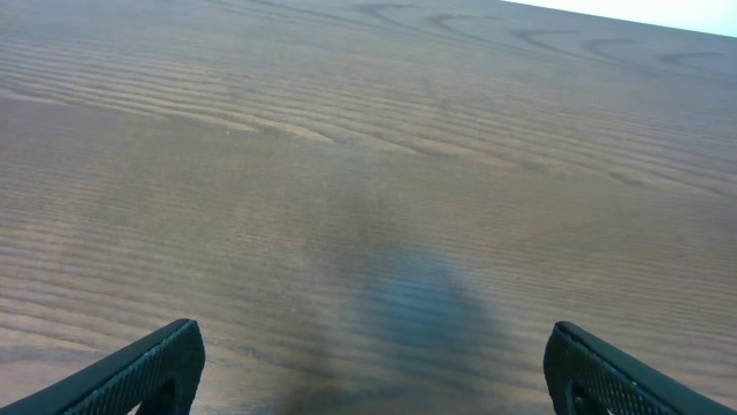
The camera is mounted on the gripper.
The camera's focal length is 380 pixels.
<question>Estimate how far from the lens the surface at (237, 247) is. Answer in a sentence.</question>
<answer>The camera is separated from the surface at (237, 247) by 23.7 cm.</answer>
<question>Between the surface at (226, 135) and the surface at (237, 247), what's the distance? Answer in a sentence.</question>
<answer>The Euclidean distance from the surface at (226, 135) to the surface at (237, 247) measures 10.6 cm.</answer>
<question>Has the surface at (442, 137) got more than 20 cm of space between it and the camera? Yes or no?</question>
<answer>yes</answer>
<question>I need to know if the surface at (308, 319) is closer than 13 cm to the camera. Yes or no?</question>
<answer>no</answer>
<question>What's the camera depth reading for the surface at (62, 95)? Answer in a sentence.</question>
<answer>Looking through the camera, the surface at (62, 95) is about 30.4 cm away.</answer>
